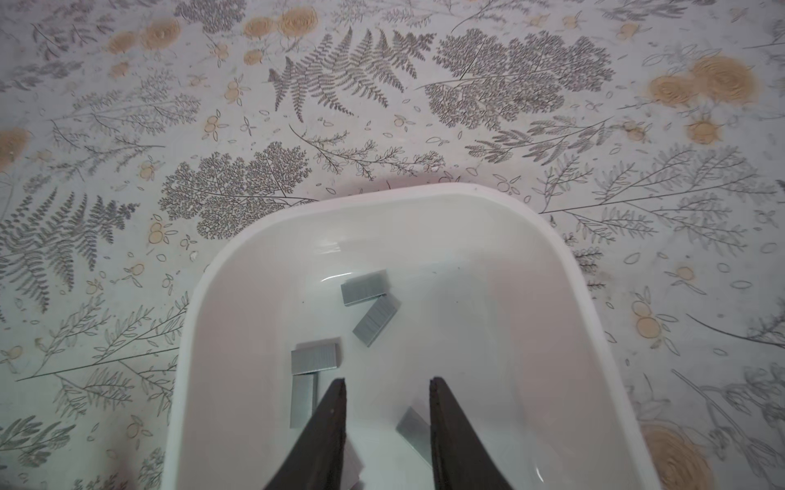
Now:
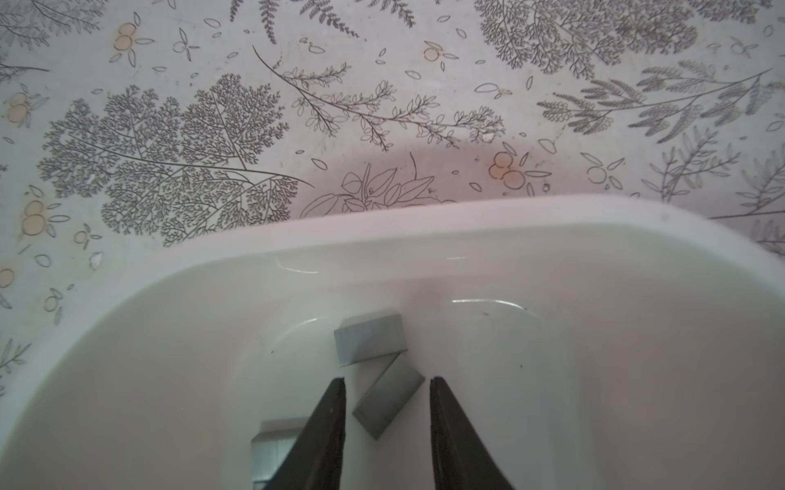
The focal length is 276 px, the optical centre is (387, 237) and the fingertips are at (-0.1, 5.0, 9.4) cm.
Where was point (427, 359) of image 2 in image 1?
[399, 299]
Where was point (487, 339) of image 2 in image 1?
[436, 286]
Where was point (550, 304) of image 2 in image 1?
[471, 262]
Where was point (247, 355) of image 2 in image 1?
[288, 302]
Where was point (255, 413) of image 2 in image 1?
[292, 338]
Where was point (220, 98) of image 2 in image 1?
[269, 156]
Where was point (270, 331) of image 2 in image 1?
[301, 287]
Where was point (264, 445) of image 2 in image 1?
[298, 353]
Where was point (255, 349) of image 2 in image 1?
[292, 299]
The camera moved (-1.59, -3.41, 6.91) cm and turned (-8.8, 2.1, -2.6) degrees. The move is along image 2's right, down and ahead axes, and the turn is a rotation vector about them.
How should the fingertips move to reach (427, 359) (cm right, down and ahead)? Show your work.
Same point in image 1: (399, 299)
Lens distortion: small
Corrected for the turn = (399, 299) rotated by (8.8, -2.1, 2.6) degrees = (387, 256)
Shift in y = 256 − 359 = -103 px
Pixels from centre = 256 − 237 = 19 px
Depth = (focal length × move down − pixels from centre × move ahead) / shift = (276 × (-3.41) − 19 × 6.91) / (-103) = (-941.16 − 131.29) / (-103) = -1072.45 / (-103) = 10.4 cm
Right of the camera ≈ 1.5 cm
Down from the camera ≈ 4.3 cm
Offset = (right, down, depth) − fingertips = (1.5, 4.3, 10.4) − (-0.1, 5.0, 9.4) = (1.6, -0.7, 1.0) cm
Is that point where the fingertips would close? maybe
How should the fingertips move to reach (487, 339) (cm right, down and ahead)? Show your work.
Same point in image 1: (436, 286)
Lens distortion: small
Corrected for the turn = (436, 286) rotated by (8.8, -2.1, 2.6) degrees = (424, 245)
Shift in y = 245 − 339 = -94 px
Pixels from centre = 245 − 237 = 8 px
Depth = (focal length × move down − pixels from centre × move ahead) / shift = (276 × (-3.41) − 8 × 6.91) / (-94) = (-941.16 − 55.28) / (-94) = -996.44 / (-94) = 10.6 cm
Right of the camera ≈ 3.9 cm
Down from the camera ≈ 3.7 cm
Offset = (right, down, depth) − fingertips = (3.9, 3.7, 10.6) − (-0.1, 5.0, 9.4) = (4.0, -1.3, 1.2) cm
Is that point where the fingertips would close? no
